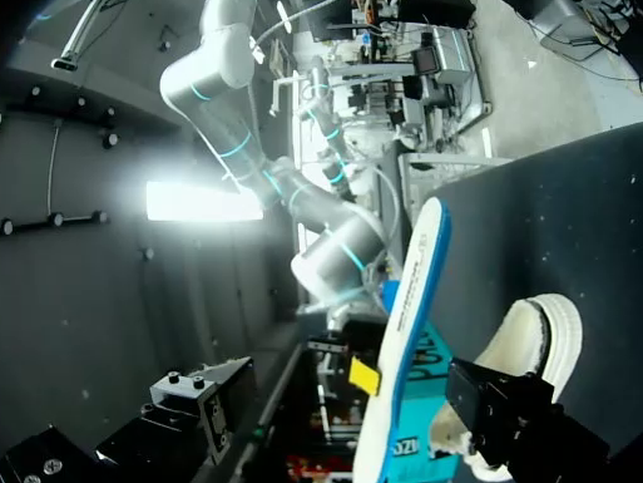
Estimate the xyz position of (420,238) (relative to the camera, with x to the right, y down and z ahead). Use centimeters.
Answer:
(7.1, -0.3, 18.2)

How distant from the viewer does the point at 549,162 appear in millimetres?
177

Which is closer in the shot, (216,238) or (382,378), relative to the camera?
(382,378)

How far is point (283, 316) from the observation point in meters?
5.787

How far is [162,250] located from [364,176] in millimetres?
3988

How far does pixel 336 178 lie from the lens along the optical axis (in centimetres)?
153.5

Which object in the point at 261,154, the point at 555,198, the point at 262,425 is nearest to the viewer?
the point at 555,198

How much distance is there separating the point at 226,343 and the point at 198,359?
72.5cm

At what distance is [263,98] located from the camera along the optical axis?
4324 millimetres

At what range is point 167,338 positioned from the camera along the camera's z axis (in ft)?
8.237

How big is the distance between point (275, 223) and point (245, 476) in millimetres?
4623

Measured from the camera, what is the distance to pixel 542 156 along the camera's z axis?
0.617 feet

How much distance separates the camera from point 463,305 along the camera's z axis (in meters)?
0.446

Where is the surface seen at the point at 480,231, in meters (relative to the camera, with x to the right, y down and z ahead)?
(0.248, -0.022, 0.364)

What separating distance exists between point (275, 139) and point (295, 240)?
84.46 inches

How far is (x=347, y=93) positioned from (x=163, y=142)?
2.507m

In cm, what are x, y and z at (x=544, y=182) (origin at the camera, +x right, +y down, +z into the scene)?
(21.7, -6.8, 19.0)

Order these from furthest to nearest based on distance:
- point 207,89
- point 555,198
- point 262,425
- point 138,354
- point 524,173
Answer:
point 262,425 > point 138,354 > point 207,89 > point 524,173 > point 555,198

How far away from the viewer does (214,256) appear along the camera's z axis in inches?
143.86

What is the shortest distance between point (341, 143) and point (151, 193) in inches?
54.39

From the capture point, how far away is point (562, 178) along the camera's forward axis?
0.160 m

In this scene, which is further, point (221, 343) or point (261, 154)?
point (221, 343)
